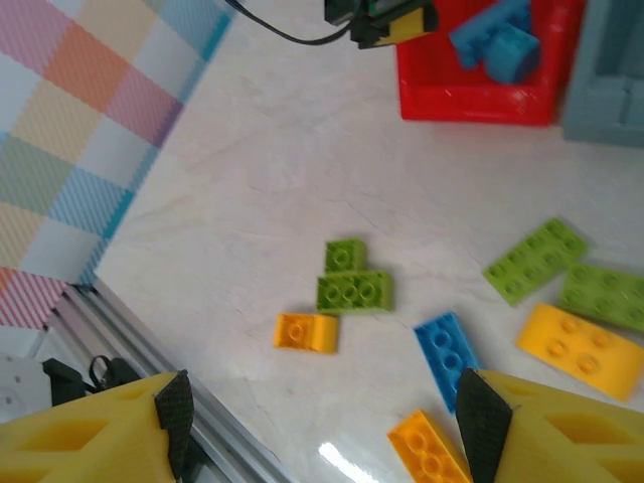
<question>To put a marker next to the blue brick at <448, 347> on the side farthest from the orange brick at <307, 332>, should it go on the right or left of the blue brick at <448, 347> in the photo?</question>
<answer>right</answer>
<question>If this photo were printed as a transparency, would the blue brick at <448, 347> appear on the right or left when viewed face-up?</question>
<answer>right</answer>
